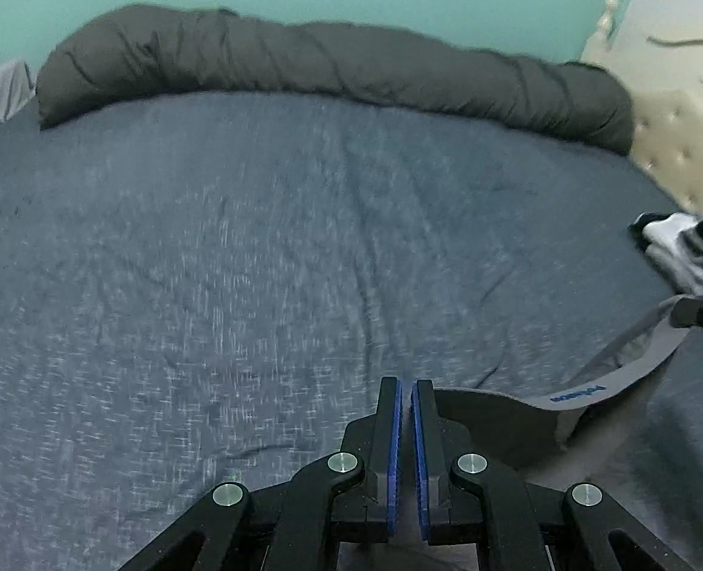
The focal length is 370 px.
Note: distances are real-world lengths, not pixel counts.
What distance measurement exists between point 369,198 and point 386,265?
0.147m

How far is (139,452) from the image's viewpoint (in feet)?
0.814

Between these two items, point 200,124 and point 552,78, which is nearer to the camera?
point 200,124

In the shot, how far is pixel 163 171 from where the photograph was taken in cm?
52.1

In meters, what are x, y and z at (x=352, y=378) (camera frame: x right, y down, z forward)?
(0.000, 0.085, 0.334)

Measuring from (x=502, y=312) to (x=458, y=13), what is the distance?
3.594 ft

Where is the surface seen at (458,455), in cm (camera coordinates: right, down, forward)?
(2.4, 4.0, 7.9)

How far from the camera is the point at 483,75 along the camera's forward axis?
0.844 metres

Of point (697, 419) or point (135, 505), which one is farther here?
point (697, 419)

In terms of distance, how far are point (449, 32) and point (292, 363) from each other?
3.925 ft

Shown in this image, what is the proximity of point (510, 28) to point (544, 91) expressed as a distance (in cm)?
38.8

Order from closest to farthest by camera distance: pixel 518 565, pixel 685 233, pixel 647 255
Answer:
pixel 518 565 < pixel 685 233 < pixel 647 255

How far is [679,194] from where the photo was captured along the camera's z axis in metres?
0.752

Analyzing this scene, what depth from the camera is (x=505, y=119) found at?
88.5 cm

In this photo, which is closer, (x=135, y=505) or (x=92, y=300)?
(x=135, y=505)

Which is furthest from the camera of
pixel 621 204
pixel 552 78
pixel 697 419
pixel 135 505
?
pixel 552 78

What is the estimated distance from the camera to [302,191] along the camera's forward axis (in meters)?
0.528

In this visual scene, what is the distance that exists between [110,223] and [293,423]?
36.1 centimetres

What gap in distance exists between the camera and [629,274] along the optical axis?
52.1 cm

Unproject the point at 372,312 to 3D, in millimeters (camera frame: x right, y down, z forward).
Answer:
(22, 29, 390)

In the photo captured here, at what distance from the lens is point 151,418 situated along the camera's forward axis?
0.893ft

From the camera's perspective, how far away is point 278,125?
2.218 feet

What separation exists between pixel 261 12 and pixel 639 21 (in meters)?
1.317
